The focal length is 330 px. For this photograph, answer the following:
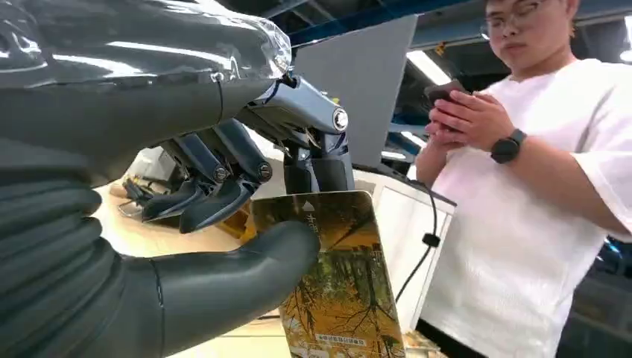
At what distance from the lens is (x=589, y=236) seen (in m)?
0.519

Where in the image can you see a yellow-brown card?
[339,291]

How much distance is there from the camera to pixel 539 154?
0.505 metres

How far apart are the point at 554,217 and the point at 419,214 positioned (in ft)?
0.749

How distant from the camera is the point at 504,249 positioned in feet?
1.837

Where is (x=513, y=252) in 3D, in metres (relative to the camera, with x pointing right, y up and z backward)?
(0.341, -0.123, -0.551)

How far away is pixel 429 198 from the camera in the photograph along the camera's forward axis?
0.522m

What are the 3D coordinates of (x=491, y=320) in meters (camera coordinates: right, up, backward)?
(0.306, -0.243, -0.558)

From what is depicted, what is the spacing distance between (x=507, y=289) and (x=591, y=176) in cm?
22.1

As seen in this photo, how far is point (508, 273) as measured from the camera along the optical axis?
0.553 meters

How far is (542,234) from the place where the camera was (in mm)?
533

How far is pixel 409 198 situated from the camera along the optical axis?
19.71 inches

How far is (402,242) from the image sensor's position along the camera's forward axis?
0.503 metres
